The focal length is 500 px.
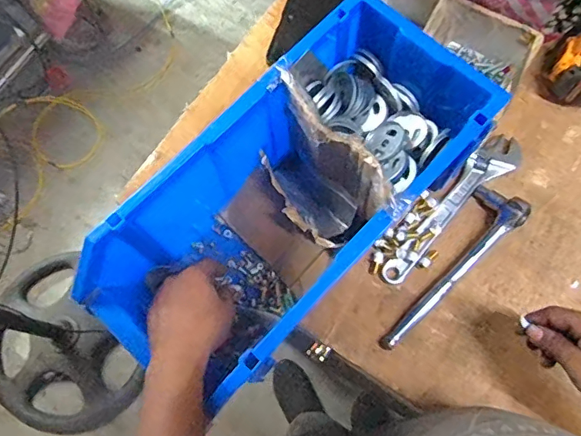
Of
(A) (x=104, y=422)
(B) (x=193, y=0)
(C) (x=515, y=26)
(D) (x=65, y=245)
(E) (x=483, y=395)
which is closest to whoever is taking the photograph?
(E) (x=483, y=395)

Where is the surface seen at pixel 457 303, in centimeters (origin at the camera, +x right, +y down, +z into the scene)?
(20.2, 10.4, 60.8)

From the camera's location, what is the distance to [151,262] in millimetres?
577

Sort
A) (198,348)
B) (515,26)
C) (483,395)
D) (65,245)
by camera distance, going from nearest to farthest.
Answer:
(198,348) < (483,395) < (515,26) < (65,245)

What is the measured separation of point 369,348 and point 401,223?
0.158 meters

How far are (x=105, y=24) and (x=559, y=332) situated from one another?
1.689 meters

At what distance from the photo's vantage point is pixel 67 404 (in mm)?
1353

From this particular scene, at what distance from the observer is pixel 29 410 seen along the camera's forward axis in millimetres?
1332

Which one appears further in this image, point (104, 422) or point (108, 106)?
point (108, 106)

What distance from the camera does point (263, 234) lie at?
617 millimetres

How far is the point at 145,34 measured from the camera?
66.62 inches

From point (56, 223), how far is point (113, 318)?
1131 millimetres

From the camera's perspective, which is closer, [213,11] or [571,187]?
[571,187]

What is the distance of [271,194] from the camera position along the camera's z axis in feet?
1.973

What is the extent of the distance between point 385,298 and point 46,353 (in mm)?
1101

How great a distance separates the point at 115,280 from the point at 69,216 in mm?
1107

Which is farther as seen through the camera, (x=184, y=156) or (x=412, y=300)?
(x=412, y=300)

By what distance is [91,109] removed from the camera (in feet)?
5.247

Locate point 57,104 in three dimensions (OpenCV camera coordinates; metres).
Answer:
(-0.750, -0.365, 1.578)

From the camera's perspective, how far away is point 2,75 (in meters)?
1.488

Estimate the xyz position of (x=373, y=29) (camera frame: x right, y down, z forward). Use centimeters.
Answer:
(9.2, -21.0, 55.6)

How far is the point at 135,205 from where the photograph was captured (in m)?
0.477

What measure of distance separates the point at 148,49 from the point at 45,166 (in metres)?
0.518
